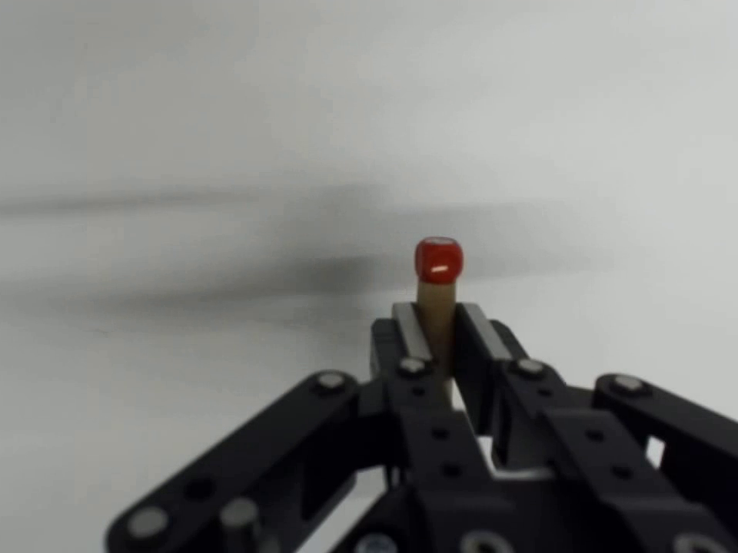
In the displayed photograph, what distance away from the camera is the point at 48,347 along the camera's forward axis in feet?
0.713

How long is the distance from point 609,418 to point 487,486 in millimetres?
33

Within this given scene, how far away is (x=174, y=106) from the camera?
7.66 inches

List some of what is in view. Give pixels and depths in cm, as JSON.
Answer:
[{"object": "sharpie", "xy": [437, 296], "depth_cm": 16.3}]

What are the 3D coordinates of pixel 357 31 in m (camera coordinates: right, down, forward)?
(-0.004, -0.084, 0.193)

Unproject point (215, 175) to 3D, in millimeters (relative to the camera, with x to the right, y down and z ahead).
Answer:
(-56, -37, 203)

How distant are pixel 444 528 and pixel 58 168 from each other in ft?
0.614

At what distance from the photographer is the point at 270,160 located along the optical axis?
20.3 cm

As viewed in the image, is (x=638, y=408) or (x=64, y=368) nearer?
(x=638, y=408)

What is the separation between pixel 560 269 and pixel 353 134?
97 millimetres

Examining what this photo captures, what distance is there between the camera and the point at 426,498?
83mm

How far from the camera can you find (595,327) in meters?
0.235

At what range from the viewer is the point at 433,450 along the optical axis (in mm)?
94

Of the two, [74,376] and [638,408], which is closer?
[638,408]

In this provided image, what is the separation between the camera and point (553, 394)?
12.2 cm

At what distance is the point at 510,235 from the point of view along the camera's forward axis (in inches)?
8.66

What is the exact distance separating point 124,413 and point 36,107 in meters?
0.123

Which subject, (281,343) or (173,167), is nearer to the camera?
(173,167)
